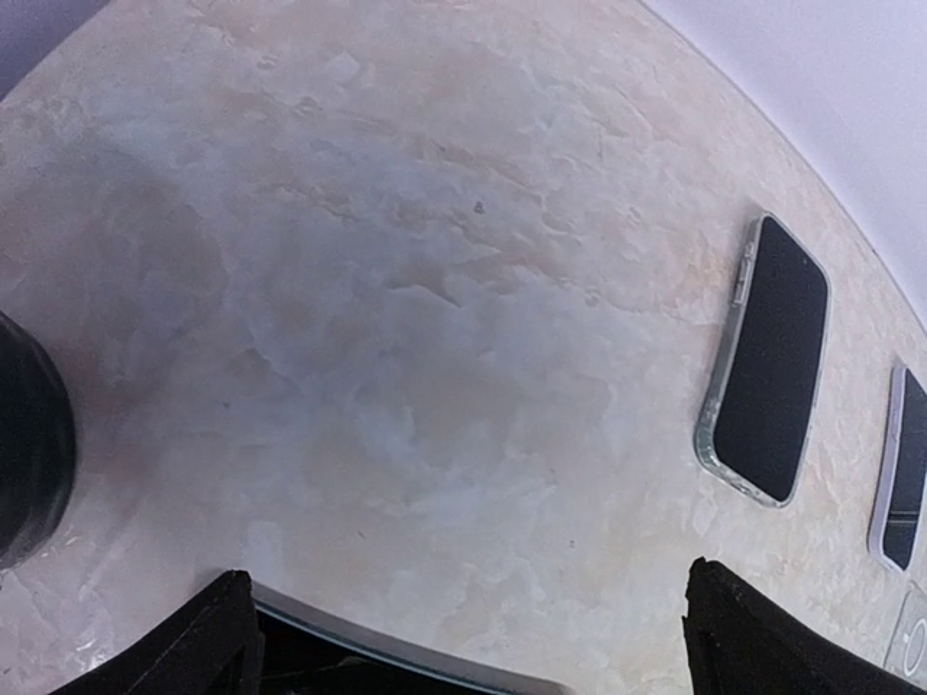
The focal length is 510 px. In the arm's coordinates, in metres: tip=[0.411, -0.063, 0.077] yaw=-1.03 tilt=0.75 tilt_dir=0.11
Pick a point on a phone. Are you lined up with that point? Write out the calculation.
Phone: pixel (751, 430)
Where the gripper would land if lowered straight down: (393, 548)
Offset right in the image ≈ 0.162 m
Offset up in the image ≈ 0.035 m
Image right, in the arm's axes = (cos(yaw), sin(yaw)) = (cos(-1.03), sin(-1.03)) = (0.515, -0.857)
Image up, in the arm's axes = (-sin(yaw), cos(yaw)) = (0.857, 0.515)
Move = offset right × image right + offset up × image up = 0.162 × (0.515, -0.857) + 0.035 × (0.857, 0.515) = (0.113, -0.121) m
New position = tip + move = (0.411, -0.063) + (0.113, -0.121) = (0.524, -0.184) m
Distance to move = √(0.113² + (-0.121)²) = 0.166 m
Lined up (within 0.02 m)? 0.166 ≥ 0.02, so no
